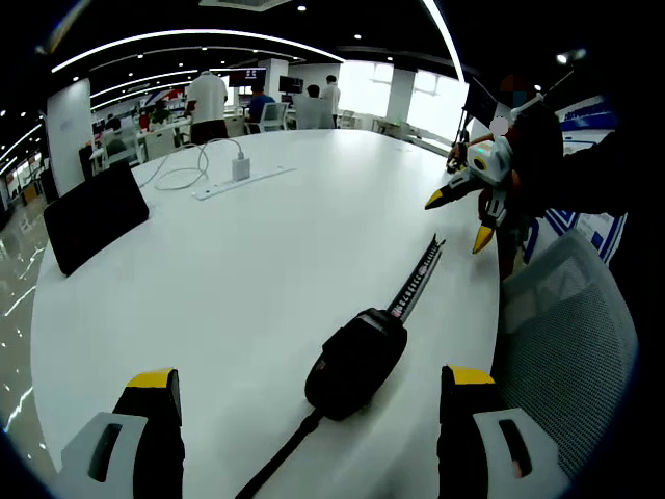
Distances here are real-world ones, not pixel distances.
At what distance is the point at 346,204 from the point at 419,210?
18.8 cm

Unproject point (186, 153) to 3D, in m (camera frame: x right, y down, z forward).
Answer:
(-0.558, -0.457, 0.719)

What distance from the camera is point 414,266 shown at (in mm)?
324

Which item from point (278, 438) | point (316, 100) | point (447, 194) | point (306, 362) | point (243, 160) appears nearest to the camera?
point (278, 438)

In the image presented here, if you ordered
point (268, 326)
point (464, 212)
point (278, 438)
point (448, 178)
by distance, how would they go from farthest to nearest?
point (448, 178) > point (464, 212) > point (268, 326) > point (278, 438)

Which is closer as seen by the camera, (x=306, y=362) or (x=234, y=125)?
(x=306, y=362)

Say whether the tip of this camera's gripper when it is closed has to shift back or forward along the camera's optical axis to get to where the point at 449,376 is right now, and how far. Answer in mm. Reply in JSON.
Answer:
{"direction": "back", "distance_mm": 32}

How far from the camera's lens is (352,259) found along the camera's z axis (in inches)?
12.56

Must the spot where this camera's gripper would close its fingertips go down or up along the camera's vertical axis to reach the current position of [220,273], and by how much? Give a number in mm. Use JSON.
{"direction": "up", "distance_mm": 45}

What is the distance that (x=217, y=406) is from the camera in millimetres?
149

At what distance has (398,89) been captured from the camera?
3.968 meters

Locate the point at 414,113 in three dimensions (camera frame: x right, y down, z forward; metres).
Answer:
(2.285, -3.649, 4.166)

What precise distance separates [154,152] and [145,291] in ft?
10.641

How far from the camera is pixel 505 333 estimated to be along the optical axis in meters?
0.253

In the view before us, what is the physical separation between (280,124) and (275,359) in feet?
11.496

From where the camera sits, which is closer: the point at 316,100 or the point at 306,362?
the point at 306,362

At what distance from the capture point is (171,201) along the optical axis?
15.86 inches

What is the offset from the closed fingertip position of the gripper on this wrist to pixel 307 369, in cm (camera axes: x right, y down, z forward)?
(-1.6, 4.1, 7.6)

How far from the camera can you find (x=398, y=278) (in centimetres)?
30.0

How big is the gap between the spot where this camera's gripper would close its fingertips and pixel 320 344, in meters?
0.100

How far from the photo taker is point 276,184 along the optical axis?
49.6 cm

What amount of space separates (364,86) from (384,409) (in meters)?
6.433

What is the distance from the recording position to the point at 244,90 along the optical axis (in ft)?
10.348

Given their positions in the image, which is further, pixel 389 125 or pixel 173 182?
pixel 389 125

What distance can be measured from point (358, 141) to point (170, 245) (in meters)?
1.177

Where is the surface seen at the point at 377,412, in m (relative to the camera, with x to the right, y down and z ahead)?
(0.052, 0.135, 0.164)

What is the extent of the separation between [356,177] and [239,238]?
0.414 m
